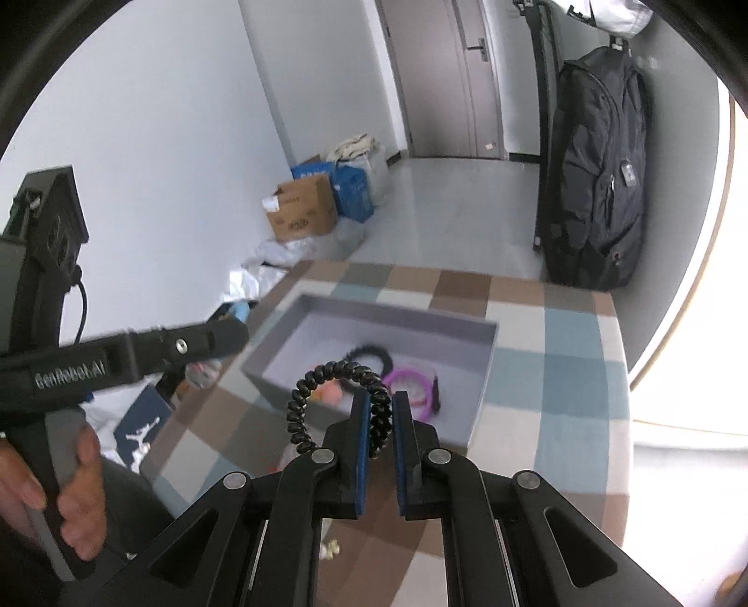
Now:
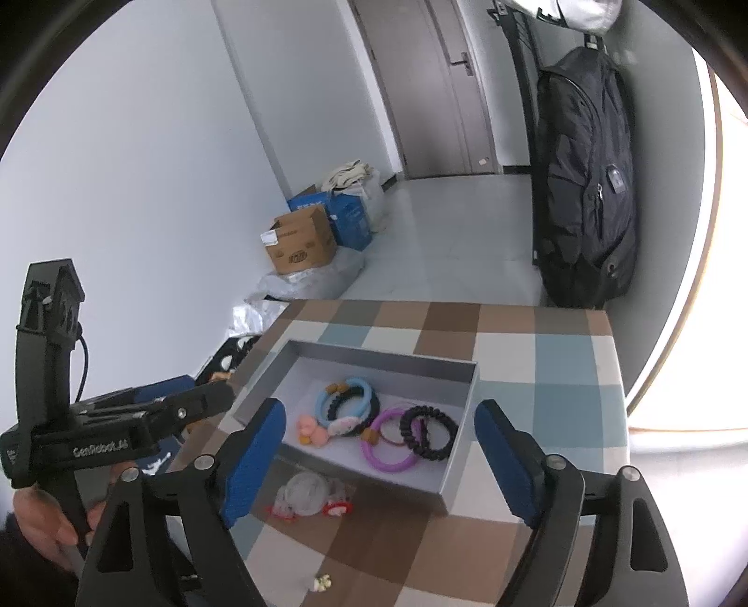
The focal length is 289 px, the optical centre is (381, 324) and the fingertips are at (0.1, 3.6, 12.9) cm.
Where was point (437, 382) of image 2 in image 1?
[454, 342]
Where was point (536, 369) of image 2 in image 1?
[545, 339]
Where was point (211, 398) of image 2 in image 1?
[220, 336]
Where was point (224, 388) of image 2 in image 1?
[236, 326]
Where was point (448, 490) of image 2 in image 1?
[472, 443]
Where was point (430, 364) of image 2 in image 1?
[448, 322]
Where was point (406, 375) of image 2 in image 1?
[422, 333]
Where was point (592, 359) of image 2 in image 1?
[598, 335]
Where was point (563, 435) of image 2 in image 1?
[569, 404]
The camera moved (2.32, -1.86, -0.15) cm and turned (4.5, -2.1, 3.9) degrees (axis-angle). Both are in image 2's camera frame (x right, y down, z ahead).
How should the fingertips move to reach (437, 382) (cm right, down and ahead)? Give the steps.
In image 1: (454, 342)
Lens distortion: small
Corrected for the turn = (454, 342) rotated by (-4.5, 2.1, -3.9) degrees = (468, 360)
Shift in x = 468 − 437 = 31 px
Pixels from centre = 468 − 381 = 87 px
Depth = (focal length × move right − pixels from centre × move ahead) / shift = (289 × 2.32 − 87 × (-0.15)) / 31 = (670.48 − (-13.05)) / 31 = 683.53 / 31 = 22.0 cm
Right of the camera ≈ 4.4 cm
Down from the camera ≈ 4.5 cm
Offset = (right, down, depth) − fingertips = (4.4, 4.5, 22.0) − (0.1, 3.6, 12.9) = (4.3, 0.9, 9.1) cm
Would closing now pinch that exact spot? no
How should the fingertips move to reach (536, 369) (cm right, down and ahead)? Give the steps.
In image 1: (545, 339)
Lens distortion: too large to triangulate
Depth by eye ≈ 24.0 cm
Right of the camera ≈ 14.5 cm
Down from the camera ≈ 4.1 cm
Offset = (right, down, depth) − fingertips = (14.5, 4.1, 24.0) − (0.1, 3.6, 12.9) = (14.4, 0.5, 11.1) cm
Would closing now pinch that exact spot? no
